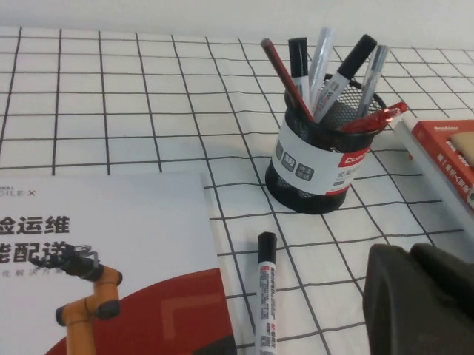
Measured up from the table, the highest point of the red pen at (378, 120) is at 0.13 m.
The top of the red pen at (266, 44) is 0.15 m above the table.
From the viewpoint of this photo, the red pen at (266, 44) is 0.32 m away.
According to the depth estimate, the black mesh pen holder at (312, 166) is 0.38 m from the camera.
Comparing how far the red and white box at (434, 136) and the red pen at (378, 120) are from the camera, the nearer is the red pen.
